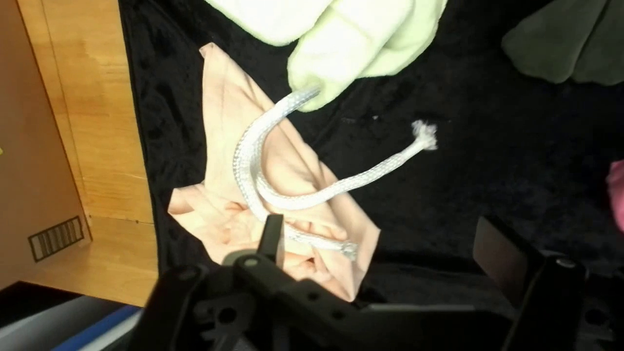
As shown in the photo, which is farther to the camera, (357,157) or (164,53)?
(164,53)

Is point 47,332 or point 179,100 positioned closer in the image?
point 179,100

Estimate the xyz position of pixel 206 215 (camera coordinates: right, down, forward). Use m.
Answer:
(-0.125, 0.044, 0.420)

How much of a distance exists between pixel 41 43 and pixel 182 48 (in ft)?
0.716

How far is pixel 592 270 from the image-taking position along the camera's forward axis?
1.176ft

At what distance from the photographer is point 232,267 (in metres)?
0.114

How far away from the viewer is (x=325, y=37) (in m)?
0.333

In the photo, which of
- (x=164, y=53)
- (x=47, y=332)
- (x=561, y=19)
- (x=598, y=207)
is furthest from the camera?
(x=47, y=332)

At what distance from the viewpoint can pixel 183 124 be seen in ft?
1.452

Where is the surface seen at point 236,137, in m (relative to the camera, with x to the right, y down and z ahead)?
(-0.085, -0.045, 0.396)

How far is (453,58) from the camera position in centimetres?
34.2

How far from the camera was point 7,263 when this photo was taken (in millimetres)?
436

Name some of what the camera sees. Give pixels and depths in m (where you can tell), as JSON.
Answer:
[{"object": "pale peach cloth", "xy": [224, 122], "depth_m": 0.397}, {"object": "white rope", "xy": [360, 181]}]

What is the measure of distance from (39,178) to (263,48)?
0.353 m

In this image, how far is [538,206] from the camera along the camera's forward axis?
0.357 m

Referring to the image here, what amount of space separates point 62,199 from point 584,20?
0.635 meters

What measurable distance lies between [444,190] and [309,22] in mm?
219

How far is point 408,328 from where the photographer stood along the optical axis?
88 millimetres
